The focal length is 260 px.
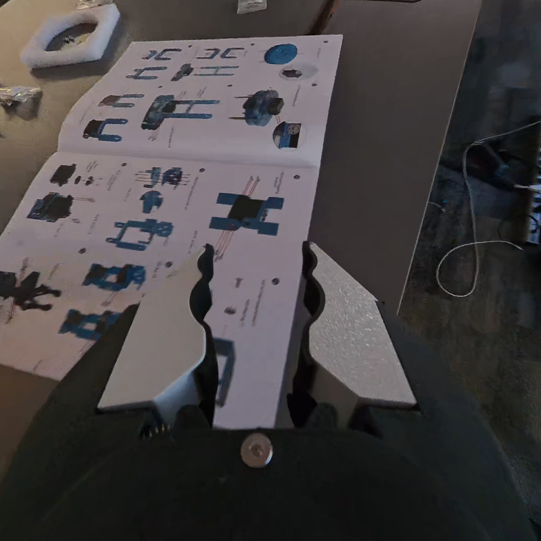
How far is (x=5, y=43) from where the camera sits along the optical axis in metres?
0.39

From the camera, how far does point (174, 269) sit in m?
0.21

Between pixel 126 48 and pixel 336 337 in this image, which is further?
pixel 126 48

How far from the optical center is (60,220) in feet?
0.79

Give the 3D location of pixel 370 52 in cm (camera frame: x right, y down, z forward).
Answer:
(10.9, -23.9, 29.0)

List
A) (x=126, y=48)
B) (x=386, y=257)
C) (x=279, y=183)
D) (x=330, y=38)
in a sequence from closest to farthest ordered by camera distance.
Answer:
(x=386, y=257), (x=279, y=183), (x=330, y=38), (x=126, y=48)

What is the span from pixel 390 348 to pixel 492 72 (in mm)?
2497

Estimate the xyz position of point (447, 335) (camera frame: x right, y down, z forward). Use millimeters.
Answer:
(752, 277, 1145)

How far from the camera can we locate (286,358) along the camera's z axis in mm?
174

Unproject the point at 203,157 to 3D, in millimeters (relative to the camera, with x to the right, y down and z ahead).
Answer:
(-65, -109, 250)

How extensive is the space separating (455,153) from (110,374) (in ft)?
6.29

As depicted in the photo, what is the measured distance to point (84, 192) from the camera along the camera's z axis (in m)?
0.25

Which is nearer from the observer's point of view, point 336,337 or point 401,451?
point 401,451

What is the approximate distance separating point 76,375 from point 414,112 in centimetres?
31.3

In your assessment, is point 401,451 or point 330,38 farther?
point 330,38

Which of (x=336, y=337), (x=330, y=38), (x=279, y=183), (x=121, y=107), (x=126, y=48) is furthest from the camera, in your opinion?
(x=126, y=48)

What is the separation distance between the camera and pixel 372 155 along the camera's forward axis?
233 mm

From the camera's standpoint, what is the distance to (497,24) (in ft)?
6.22

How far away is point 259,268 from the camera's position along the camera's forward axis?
0.20 metres

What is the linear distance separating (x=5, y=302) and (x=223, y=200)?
203 millimetres

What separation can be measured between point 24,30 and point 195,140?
0.44 m

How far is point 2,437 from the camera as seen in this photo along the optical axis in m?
0.17

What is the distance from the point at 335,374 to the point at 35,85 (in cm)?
50.9
